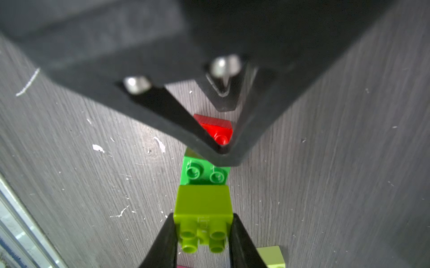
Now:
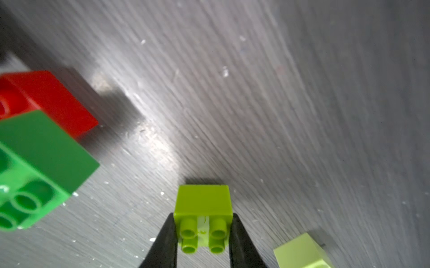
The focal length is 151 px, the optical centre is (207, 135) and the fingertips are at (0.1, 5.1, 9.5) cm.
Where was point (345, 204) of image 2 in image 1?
[308, 238]
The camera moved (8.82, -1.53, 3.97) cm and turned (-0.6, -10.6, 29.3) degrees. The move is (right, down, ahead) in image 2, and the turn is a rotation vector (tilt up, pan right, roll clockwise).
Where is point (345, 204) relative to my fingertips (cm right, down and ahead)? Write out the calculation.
In image 1: (308, 238)
Lens distortion: small, but non-square pixels can throw off triangulation
Depth by eye: about 10.9 cm
Right of the camera: about 10.0 cm
Down from the camera: about 4.7 cm
From the fingertips = (right, down, depth) - fingertips = (10.0, 4.7, 10.9) - (0.1, 5.1, 9.5) = (9.9, -0.4, 1.4) cm
Would closing now pinch that exact spot? no
